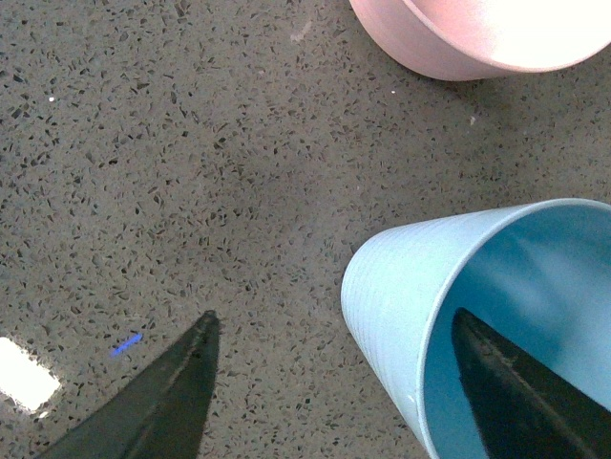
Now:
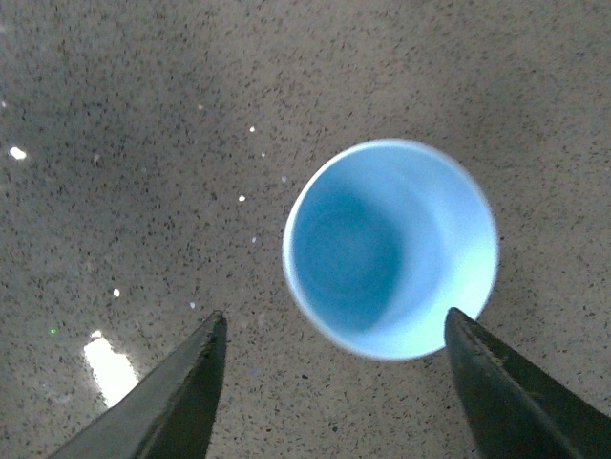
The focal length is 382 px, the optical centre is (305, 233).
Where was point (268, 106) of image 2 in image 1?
out of view
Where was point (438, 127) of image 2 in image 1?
out of view
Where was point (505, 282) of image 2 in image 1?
out of view
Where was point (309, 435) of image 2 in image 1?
out of view
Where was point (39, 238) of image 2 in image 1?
out of view
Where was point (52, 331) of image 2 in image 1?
out of view
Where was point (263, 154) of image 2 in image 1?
out of view
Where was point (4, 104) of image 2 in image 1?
out of view
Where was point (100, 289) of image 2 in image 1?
out of view
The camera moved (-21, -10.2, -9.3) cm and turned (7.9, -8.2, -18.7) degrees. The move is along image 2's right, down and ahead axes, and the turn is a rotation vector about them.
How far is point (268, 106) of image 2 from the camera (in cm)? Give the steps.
In image 1: out of view, so can't triangulate
Depth by eye ≈ 22.8 cm
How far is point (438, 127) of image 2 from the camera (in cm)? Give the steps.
In image 1: out of view, so can't triangulate
Depth by eye ≈ 23.9 cm
